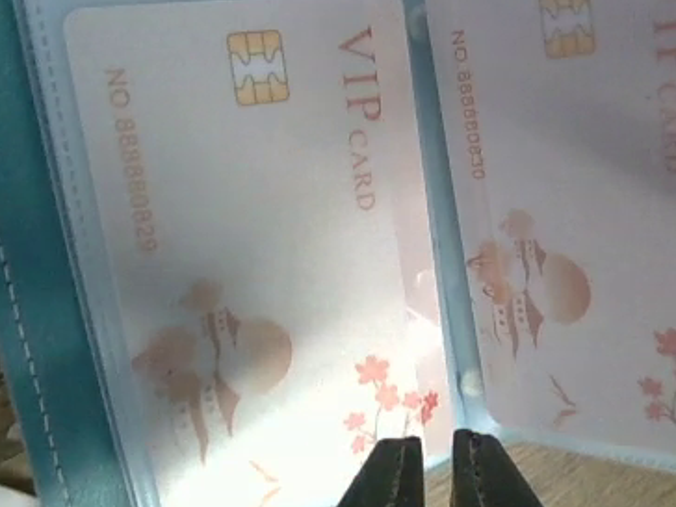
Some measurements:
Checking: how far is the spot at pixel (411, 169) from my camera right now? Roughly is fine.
Approx. 128 millimetres.
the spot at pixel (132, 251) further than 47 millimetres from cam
Yes.
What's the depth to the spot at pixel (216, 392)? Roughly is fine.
Approx. 121 millimetres.
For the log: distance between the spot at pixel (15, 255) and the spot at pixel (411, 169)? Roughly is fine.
Approx. 63 millimetres.
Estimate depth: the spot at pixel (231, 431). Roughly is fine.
Approx. 123 millimetres.
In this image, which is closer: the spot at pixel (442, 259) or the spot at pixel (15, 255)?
The spot at pixel (15, 255).
